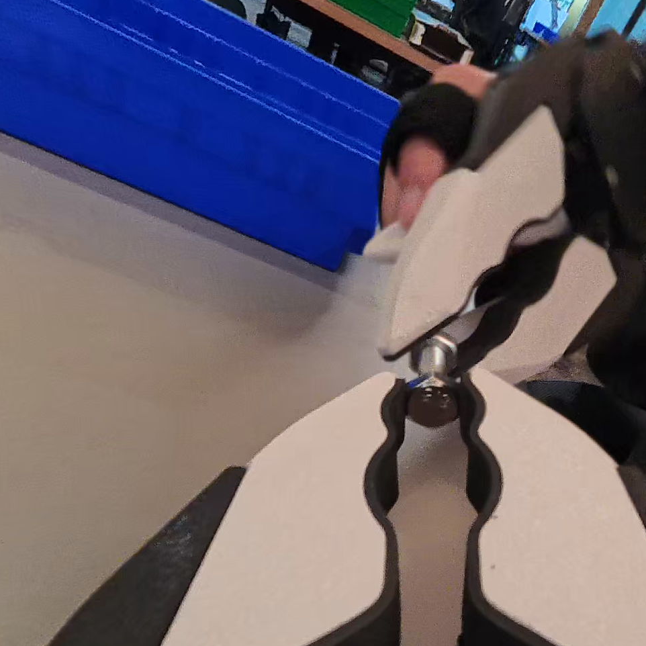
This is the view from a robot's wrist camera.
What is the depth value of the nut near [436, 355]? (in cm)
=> 14.2 centimetres
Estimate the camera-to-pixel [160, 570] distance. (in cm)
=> 7.7 centimetres
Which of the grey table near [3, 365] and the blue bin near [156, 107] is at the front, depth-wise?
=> The grey table
